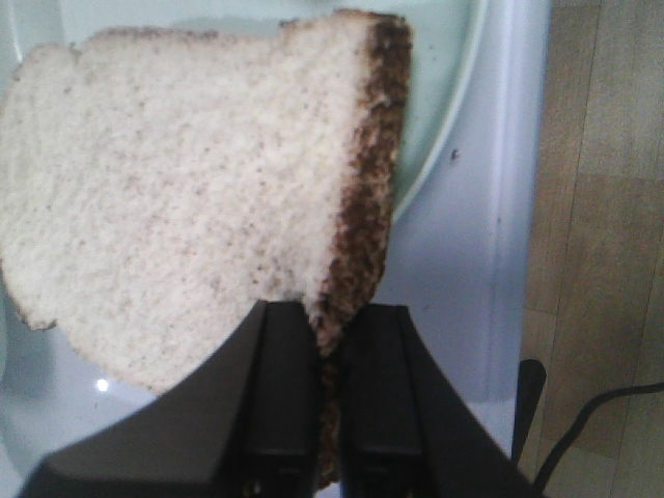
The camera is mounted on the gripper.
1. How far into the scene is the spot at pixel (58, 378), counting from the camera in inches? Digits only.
9.5
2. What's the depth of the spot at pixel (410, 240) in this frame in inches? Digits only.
5.5
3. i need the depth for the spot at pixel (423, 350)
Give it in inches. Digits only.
3.8
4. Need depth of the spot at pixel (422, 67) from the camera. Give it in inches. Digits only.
4.8
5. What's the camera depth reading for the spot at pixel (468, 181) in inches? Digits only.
5.0
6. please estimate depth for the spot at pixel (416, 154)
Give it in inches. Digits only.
5.0
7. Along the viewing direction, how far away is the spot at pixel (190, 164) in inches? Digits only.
5.2
